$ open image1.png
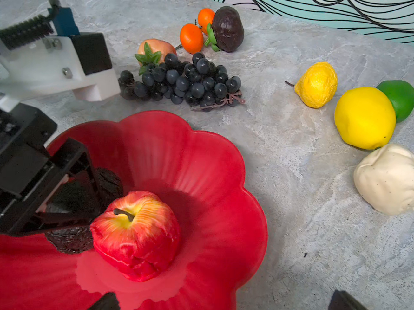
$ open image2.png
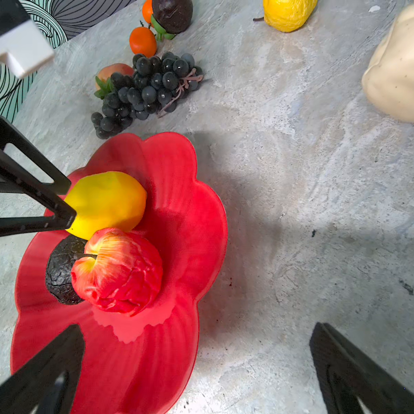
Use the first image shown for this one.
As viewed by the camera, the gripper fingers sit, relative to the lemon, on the left.
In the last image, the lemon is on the right.
